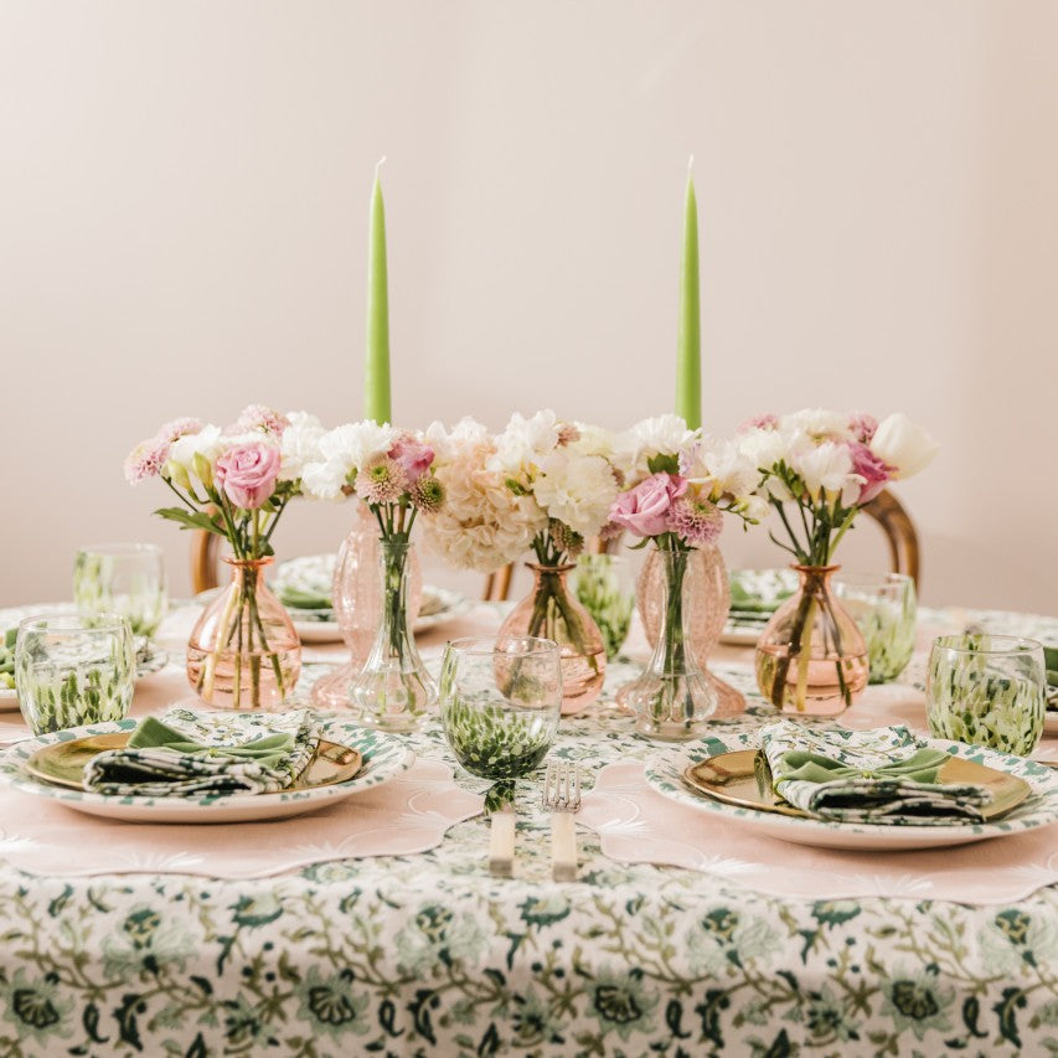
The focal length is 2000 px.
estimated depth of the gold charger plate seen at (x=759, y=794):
4.4 ft.
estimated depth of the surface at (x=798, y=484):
5.2 ft.
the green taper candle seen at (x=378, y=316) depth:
5.3 ft.
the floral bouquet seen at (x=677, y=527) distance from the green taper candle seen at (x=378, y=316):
1.0 ft.
